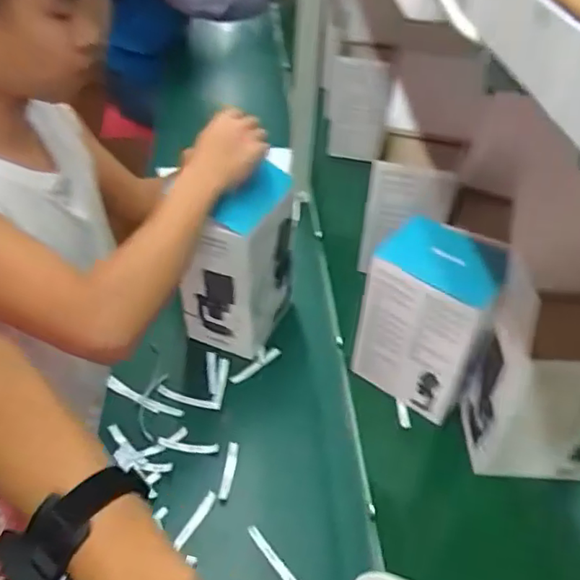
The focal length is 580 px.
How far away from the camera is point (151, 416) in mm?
809

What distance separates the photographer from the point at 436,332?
28.80 inches

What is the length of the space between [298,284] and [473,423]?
39.4 cm

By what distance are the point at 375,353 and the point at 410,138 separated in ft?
1.291

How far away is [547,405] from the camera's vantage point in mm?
694

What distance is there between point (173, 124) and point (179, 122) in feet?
0.078

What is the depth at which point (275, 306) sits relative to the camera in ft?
2.998

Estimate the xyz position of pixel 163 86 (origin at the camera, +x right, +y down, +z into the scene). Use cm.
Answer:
(-44.1, -70.8, 200.4)

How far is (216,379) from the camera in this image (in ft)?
2.783

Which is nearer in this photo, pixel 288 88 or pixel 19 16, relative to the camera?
pixel 19 16

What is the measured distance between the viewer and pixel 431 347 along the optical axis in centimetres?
75.0

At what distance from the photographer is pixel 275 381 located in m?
0.853

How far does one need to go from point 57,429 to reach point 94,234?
0.494m

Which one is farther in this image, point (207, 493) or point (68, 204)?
point (68, 204)

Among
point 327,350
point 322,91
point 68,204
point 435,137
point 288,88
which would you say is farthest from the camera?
point 288,88

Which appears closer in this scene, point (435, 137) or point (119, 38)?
point (435, 137)

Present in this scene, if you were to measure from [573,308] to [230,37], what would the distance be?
1601 millimetres

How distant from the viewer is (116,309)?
1.999 feet

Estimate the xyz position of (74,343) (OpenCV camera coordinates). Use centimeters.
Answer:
(-22.0, 5.4, 58.7)

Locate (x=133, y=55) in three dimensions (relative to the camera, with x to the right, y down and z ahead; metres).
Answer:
(-0.518, -0.777, 1.908)

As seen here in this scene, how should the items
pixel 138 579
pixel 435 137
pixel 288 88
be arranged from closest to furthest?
1. pixel 138 579
2. pixel 435 137
3. pixel 288 88

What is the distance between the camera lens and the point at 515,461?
74.3cm

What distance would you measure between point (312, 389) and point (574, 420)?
1.107ft
